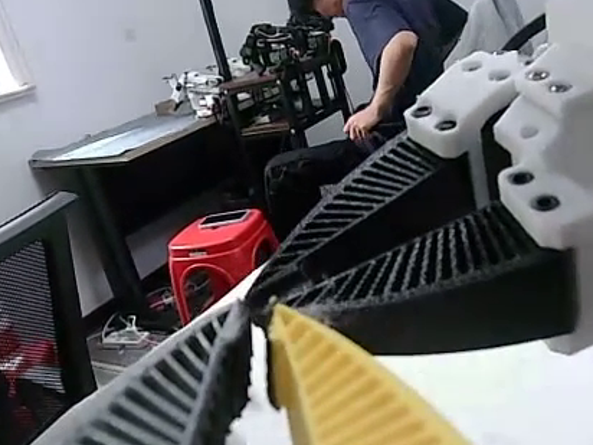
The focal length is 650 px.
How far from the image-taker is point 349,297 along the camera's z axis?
14.5 centimetres

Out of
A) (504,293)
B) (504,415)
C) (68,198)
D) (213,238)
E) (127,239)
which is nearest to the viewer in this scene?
(504,293)

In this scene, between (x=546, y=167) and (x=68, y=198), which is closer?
(x=546, y=167)

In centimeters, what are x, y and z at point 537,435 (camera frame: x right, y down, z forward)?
(15.5, 13.7, 42.9)

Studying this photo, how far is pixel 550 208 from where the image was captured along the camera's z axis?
13.4 centimetres

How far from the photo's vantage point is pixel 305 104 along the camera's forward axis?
205.7cm

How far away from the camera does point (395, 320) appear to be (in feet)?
0.455

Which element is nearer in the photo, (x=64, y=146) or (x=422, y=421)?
(x=422, y=421)

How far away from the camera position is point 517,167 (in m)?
0.143

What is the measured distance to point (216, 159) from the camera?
247.6 cm

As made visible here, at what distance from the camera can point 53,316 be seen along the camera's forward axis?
2.292ft

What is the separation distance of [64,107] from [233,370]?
96.90 inches

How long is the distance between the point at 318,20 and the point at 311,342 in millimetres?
2130

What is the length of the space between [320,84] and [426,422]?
2.116m

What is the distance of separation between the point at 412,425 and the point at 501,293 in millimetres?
52

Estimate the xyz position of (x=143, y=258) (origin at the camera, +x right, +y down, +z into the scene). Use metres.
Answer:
(-0.537, 0.125, 2.288)

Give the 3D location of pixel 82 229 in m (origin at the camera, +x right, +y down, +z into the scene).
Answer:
(-0.732, 0.023, 2.236)

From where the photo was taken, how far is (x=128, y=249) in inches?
85.90

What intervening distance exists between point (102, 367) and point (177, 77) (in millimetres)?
1028

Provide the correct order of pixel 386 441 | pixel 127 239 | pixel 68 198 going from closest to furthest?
1. pixel 386 441
2. pixel 68 198
3. pixel 127 239

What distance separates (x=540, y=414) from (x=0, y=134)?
2173 mm

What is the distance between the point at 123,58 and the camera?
8.356ft

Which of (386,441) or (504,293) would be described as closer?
(386,441)
